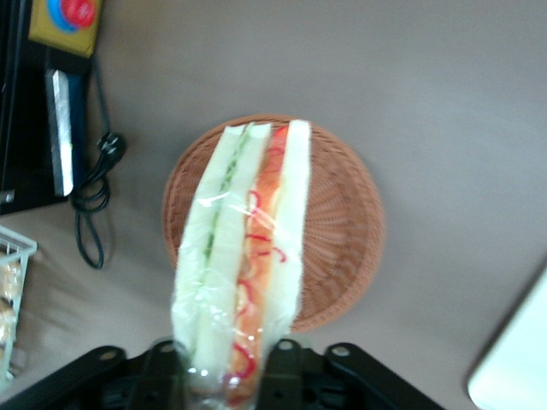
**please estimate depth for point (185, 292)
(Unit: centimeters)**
about 12.7 cm

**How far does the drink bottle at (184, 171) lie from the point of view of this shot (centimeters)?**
drink bottle not visible

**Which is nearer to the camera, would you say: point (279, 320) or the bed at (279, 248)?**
bed not visible

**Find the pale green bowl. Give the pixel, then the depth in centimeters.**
pale green bowl not visible

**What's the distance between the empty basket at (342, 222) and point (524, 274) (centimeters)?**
about 24.4 cm

